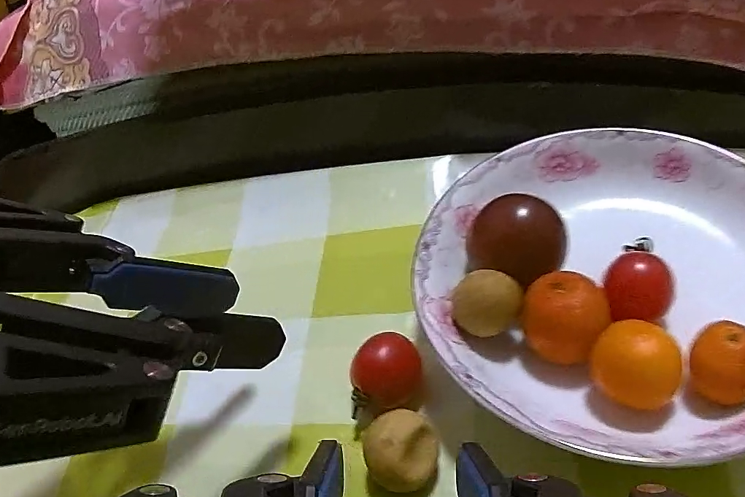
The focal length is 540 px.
Let me check the distance from the small brown fruit @ (484,304) to the red cherry tomato @ (638,281).
[A] 6.0 cm [B] 3.0 cm
[A]
How about the small brown fruit @ (484,304), does it exceed 6.4 cm across?
[A] Yes [B] No
[B]
In this picture, how far from the camera is the red cherry tomato @ (638,281)?
[A] 30.3 cm [B] 48.1 cm [C] 76.4 cm [D] 19.1 cm
[D]
